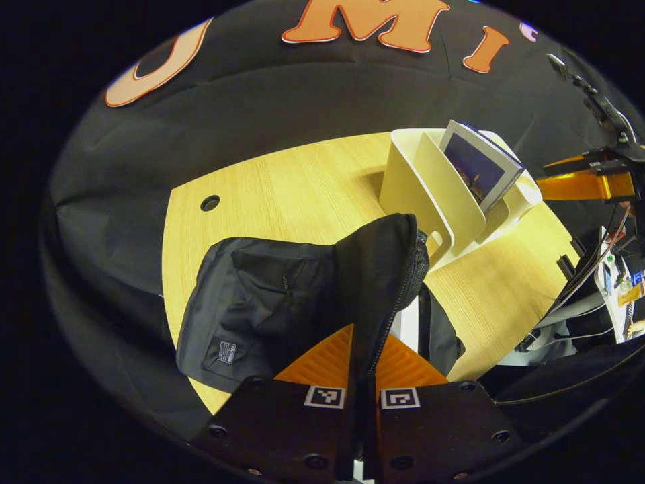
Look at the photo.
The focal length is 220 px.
whether the table at column 281, row 188 is farther from the viewer than the schoolbag at column 281, row 302
(yes/no)
Answer: yes
Figure out whether the spot at pixel column 400, row 168 or the spot at pixel column 439, row 115 is nearer the camera.
Answer: the spot at pixel column 400, row 168
Distance to the spot at pixel column 205, row 356 exceeds distance to the spot at pixel column 363, row 362 by how much? (Unit: cm)
Answer: 17.1cm
